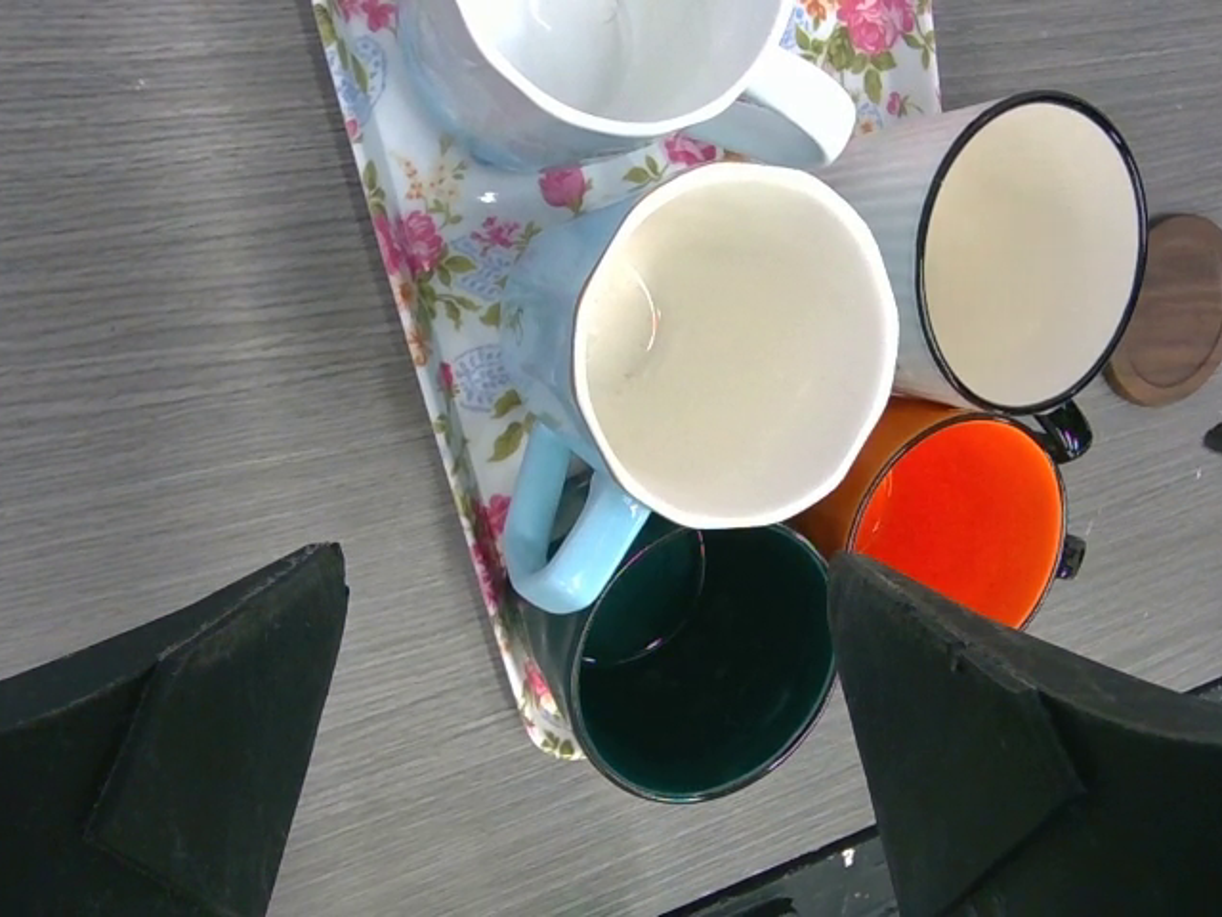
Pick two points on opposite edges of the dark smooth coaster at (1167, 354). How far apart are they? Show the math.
True size ≈ 8.9 cm
Edges: (1152, 406), (1210, 222)
Apparent size = sqrt((1210 - 1152)^2 + (406 - 222)^2) = 193 px
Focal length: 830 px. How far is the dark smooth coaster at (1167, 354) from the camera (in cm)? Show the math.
Distance = focal length * true size / apparent size = 830 * 8.9 / 193 = 38.3 cm
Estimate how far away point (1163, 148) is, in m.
0.372
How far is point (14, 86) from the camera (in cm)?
22.3
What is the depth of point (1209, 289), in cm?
39.2
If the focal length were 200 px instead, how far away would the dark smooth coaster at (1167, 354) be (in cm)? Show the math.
Distance = focal length * true size / apparent size = 200 * 8.9 / 193 = 9.2 cm
